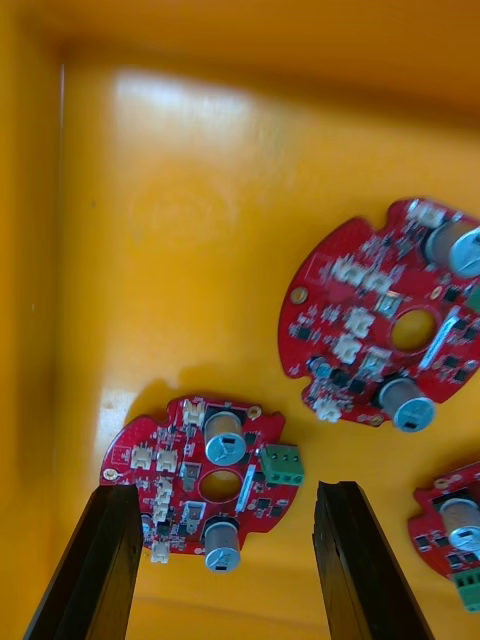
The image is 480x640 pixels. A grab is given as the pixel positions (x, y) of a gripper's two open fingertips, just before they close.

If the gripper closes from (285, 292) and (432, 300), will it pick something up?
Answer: No

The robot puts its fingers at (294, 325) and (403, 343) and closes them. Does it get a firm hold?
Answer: Yes

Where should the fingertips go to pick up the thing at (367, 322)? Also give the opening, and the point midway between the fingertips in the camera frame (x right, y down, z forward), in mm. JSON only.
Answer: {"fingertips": [[318, 322], [386, 345]], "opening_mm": 30, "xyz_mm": [46, 9, 148]}

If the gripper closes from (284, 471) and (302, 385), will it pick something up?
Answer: No

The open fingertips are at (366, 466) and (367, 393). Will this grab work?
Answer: No

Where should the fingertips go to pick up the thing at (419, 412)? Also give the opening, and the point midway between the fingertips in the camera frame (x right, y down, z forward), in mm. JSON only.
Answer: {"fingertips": [[357, 422], [440, 366]], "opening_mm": 40, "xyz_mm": [68, 34, 158]}

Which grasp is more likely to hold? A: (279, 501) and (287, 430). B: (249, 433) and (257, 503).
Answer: A

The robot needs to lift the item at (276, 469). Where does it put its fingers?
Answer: [[274, 491], [292, 441]]

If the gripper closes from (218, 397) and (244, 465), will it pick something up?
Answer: Yes

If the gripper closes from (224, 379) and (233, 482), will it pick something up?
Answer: Yes

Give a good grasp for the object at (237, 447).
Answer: [[178, 440], [271, 429]]

